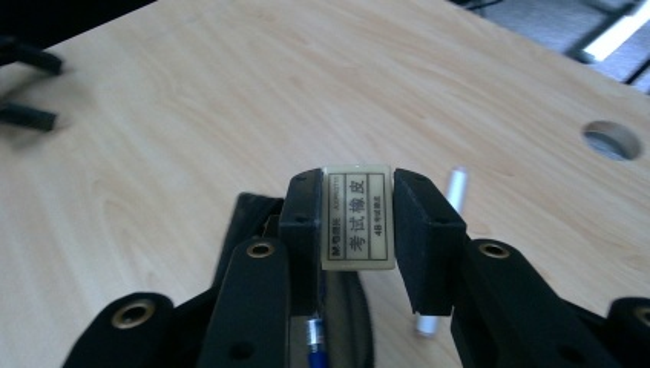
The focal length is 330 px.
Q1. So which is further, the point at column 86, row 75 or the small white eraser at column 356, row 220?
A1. The point at column 86, row 75.

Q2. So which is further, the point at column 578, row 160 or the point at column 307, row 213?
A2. The point at column 578, row 160.

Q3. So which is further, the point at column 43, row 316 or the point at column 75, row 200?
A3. The point at column 75, row 200.

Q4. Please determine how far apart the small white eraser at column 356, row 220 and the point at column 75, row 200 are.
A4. About 31.3 cm.

